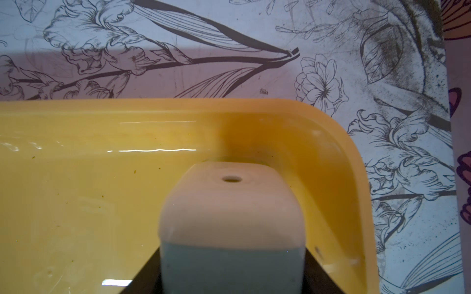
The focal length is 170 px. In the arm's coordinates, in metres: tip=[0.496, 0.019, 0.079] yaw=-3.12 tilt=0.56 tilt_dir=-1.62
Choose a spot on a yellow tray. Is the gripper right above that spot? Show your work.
Yellow tray: pixel (95, 159)
Spot straight below the gripper: (229, 207)
Error right in the image ≈ -0.127 m
Error up in the image ≈ 0.042 m
Image right, in the arm's axes = (cos(yaw), sin(yaw)) = (cos(-3.12), sin(-3.12)) = (-1.000, -0.022)
Image up, in the arm's axes = (-sin(yaw), cos(yaw)) = (0.022, -1.000)
Move = error right · image right + error up · image up = -0.127 · (-1.000, -0.022) + 0.042 · (0.022, -1.000) = (0.128, -0.039) m
New position = tip + move = (0.496, 0.019) + (0.128, -0.039) = (0.624, -0.020) m
Distance to move = √(0.128² + (-0.039)²) = 0.134 m
Lined up (within 0.02 m)? 0.134 ≥ 0.02, so no
